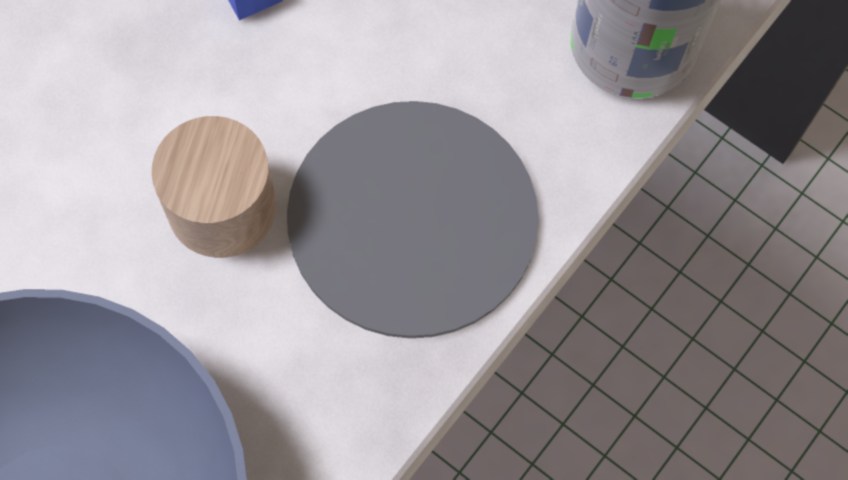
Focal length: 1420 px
Range to the coaster seen at (412, 219)? Give it in centimetres. -> Approximately 56.2 cm.
Range to the cylinder seen at (215, 186)? Give it in centimetres. -> Approximately 52.8 cm.
Range to pixel (241, 7)? Give it in centimetres. -> Approximately 58.6 cm.
Range to pixel (573, 296)? Give it in centimetres. -> Approximately 145.9 cm.
